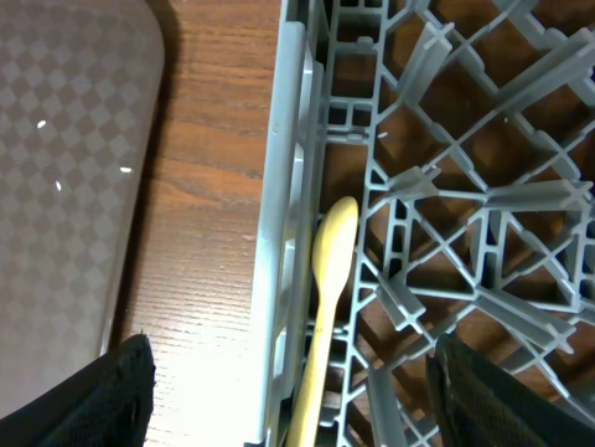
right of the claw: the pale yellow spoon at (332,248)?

yep

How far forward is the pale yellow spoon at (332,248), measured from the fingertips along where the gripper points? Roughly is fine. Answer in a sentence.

The approach-axis offset between the TCP and the pale yellow spoon at (332,248) is 11 cm.

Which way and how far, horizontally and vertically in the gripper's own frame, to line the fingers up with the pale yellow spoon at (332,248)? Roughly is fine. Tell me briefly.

It's 2 cm right and 3 cm down.

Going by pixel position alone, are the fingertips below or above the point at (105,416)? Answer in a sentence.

In the shot, the fingertips are above the point at (105,416).

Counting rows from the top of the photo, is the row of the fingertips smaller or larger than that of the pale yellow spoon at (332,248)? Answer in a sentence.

The row number is larger for the fingertips.

